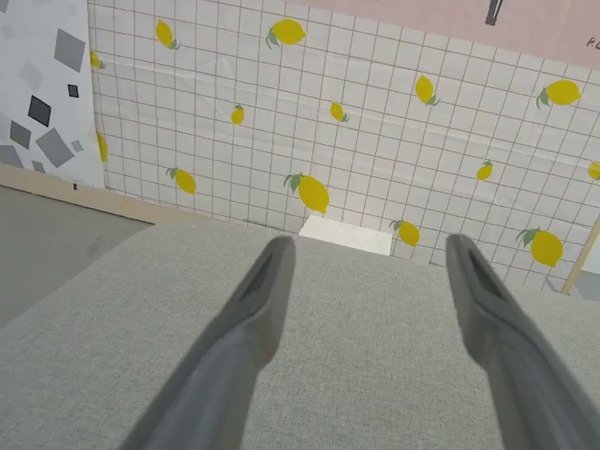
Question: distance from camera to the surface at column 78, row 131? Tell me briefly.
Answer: That's 106.4 centimeters.

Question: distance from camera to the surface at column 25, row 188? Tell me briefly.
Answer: That's 122.4 centimeters.

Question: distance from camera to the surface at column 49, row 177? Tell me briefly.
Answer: That's 116.2 centimeters.

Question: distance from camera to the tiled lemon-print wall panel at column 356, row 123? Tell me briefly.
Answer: That's 86.4 centimeters.

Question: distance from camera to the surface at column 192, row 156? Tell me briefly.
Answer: That's 101.4 centimeters.

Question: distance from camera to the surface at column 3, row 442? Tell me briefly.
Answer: That's 24.0 centimeters.

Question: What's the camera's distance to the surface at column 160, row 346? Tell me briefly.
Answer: Its depth is about 30.9 centimeters.

